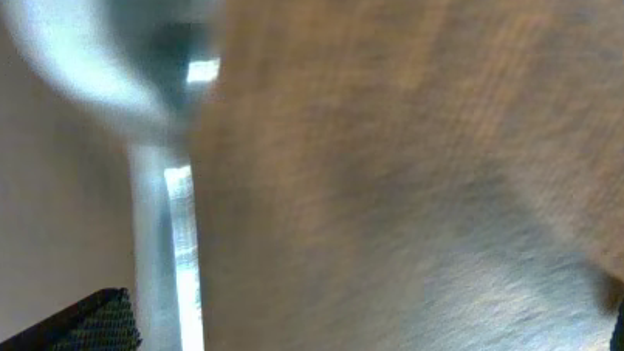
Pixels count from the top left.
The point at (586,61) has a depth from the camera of 7 cm.
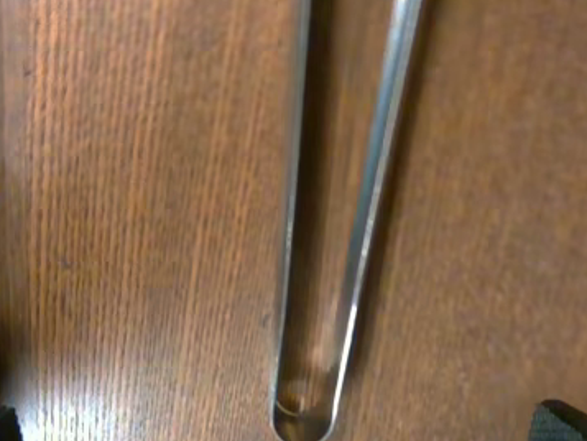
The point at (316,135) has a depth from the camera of 17 cm.
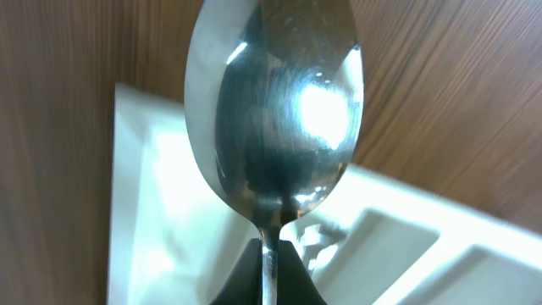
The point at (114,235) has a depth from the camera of 21 cm.
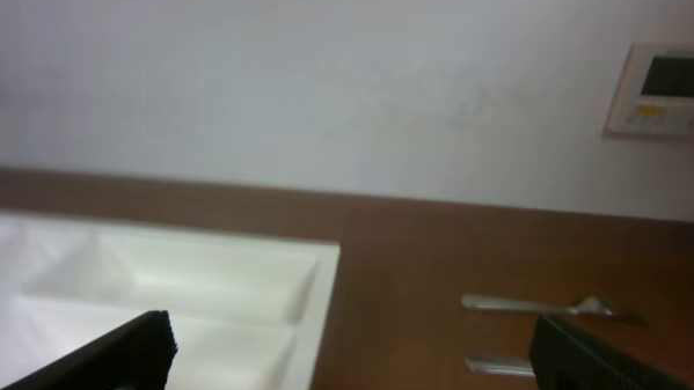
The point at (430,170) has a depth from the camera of 60 cm.
